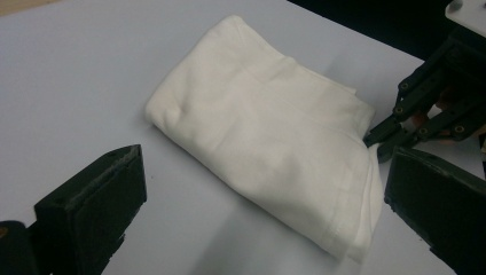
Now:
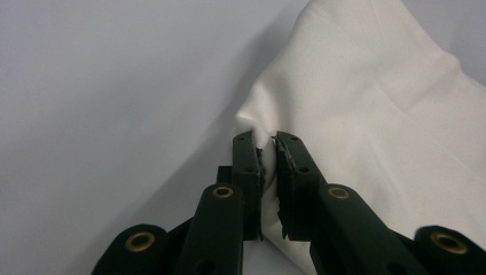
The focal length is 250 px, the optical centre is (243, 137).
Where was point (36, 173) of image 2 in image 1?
[60, 121]
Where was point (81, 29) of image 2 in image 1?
[88, 59]
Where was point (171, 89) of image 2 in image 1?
[136, 86]
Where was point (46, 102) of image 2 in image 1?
[67, 92]
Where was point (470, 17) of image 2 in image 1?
[348, 47]
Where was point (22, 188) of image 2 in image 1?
[53, 126]
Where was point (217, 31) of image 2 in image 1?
[167, 59]
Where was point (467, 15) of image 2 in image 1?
[345, 46]
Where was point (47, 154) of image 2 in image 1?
[66, 113]
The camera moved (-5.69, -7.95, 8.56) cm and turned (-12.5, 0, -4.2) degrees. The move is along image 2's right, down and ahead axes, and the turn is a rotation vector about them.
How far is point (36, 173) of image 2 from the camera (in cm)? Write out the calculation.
Match in image 1: (60, 121)
Lens distortion: small
Corrected for the turn = (60, 121) rotated by (12.5, 0, 4.2) degrees = (56, 50)
Parallax in y = 50 - 173 = -123 px
Pixels from centre = 50 - 137 = -87 px
Depth = (focal length * move down - pixels from centre * move ahead) / parallax = (250 * (-7.95) - (-87) * 8.56) / (-123) = (-1987.5 - (-744.72)) / (-123) = -1242.78 / (-123) = 10.1 cm
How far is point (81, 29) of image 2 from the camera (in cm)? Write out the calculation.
Match in image 1: (88, 59)
Lens distortion: small
Corrected for the turn = (88, 59) rotated by (12.5, 0, 4.2) degrees = (80, -19)
Parallax in y = -19 - 29 = -48 px
Pixels from centre = -19 - 137 = -156 px
Depth = (focal length * move down - pixels from centre * move ahead) / parallax = (250 * (-7.95) - (-156) * 8.56) / (-48) = (-1987.5 - (-1335.36)) / (-48) = -652.14 / (-48) = 13.6 cm
